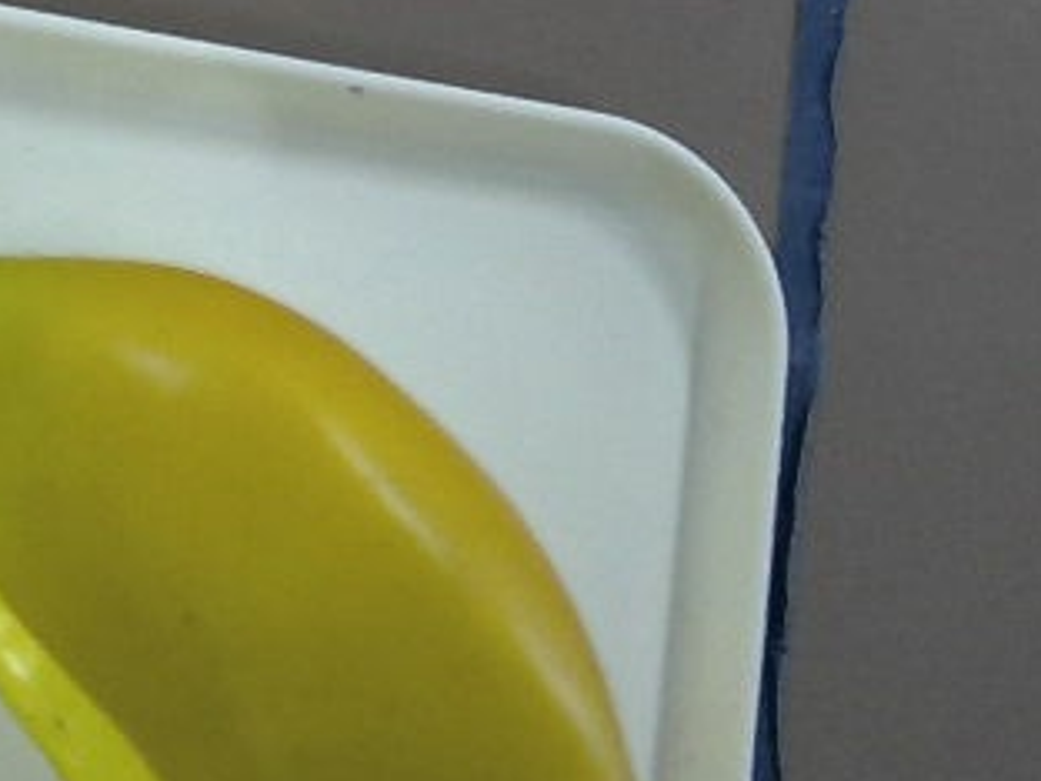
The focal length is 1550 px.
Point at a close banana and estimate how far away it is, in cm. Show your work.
Location: (241, 535)
Opposite edges: (98, 701), (406, 395)
Size in the image = √((406 − 98)² + (701 − 395)²) = 434 px
Real size ≈ 3.6 cm
Distance from the camera = focal length × real size ÷ size in the image = 1550 × 3.6 ÷ 434 = 12.9 cm
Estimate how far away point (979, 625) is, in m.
0.261
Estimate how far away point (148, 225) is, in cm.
23.4
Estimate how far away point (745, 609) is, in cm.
24.4
